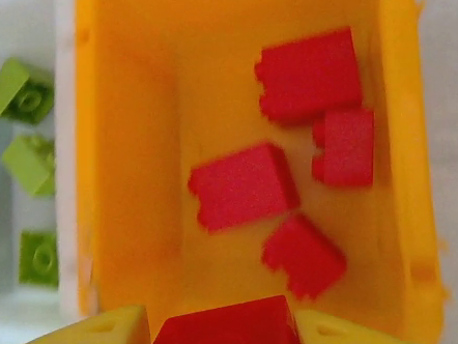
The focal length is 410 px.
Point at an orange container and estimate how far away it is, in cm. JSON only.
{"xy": [179, 9], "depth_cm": 18.6}
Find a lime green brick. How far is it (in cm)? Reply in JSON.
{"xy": [38, 258], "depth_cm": 23.0}
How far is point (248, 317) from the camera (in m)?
0.08
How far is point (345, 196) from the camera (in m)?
0.20
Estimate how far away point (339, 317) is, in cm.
19.3
